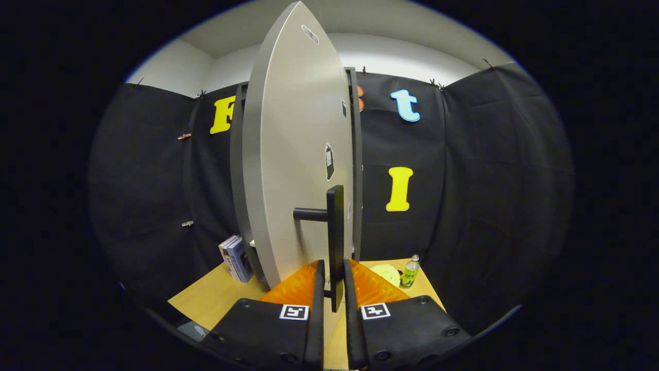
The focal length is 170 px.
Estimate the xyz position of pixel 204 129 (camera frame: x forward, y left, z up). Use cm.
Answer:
(78.2, 84.7, 47.4)

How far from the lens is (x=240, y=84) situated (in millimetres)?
365

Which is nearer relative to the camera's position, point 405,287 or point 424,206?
point 405,287

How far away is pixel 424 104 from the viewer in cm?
80.0

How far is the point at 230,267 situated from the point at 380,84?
1365 mm

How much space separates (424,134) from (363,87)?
1.565 ft

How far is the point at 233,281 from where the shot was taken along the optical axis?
59.2cm

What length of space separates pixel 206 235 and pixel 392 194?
3.917ft

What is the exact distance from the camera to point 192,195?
0.79m

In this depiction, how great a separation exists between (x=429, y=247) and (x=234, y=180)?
46.54 inches

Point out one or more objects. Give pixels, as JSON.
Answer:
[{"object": "cabinet door", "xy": [293, 170]}, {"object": "handle", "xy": [336, 242]}]

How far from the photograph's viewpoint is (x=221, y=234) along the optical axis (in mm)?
856

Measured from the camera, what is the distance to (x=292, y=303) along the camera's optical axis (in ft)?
0.24

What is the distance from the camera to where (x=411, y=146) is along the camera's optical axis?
853 mm

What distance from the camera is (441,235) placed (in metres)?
0.88

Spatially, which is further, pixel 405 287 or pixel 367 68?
pixel 367 68

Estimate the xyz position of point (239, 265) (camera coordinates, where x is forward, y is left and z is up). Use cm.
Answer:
(57.5, 40.3, -35.6)
